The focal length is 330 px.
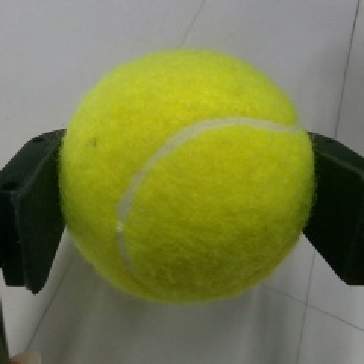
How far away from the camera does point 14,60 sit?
14.6 centimetres

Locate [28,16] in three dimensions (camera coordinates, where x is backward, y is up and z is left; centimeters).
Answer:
(-15.8, 8.3, 7.7)

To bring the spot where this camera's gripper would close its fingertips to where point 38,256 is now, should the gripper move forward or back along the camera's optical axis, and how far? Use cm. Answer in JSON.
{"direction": "back", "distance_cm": 2.7}

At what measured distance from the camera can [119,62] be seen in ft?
0.531

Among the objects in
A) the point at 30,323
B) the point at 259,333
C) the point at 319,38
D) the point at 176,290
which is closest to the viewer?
the point at 176,290

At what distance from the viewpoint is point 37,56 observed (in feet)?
0.493

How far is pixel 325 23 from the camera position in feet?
0.731

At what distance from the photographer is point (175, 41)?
17.9 cm

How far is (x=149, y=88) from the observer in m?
0.058

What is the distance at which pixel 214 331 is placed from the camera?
0.123 meters

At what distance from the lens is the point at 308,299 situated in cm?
13.9

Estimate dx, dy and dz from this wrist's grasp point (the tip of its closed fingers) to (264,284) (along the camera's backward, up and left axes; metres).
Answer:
(-0.028, -0.046, -0.037)

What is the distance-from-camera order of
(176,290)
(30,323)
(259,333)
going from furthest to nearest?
(259,333)
(30,323)
(176,290)

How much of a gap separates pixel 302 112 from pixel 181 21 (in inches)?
3.33

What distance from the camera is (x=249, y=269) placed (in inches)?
2.63

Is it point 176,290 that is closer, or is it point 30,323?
point 176,290

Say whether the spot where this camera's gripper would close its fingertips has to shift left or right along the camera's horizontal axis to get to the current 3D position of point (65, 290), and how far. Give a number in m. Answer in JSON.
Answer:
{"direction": "left", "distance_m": 0.038}

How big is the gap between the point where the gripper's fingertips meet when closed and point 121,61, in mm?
83

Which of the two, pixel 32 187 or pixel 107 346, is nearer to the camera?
pixel 32 187

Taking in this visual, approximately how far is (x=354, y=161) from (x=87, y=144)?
67 millimetres

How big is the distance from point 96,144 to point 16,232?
0.032 meters

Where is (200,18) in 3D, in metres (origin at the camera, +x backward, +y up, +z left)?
(-0.192, 0.095, -0.011)

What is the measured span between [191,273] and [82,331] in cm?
6.9

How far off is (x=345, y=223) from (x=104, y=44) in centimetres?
13.9

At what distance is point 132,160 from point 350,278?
2.55 inches

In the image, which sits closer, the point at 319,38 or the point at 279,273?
the point at 279,273

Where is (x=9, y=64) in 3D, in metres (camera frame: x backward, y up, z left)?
(-0.144, 0.054, 0.079)
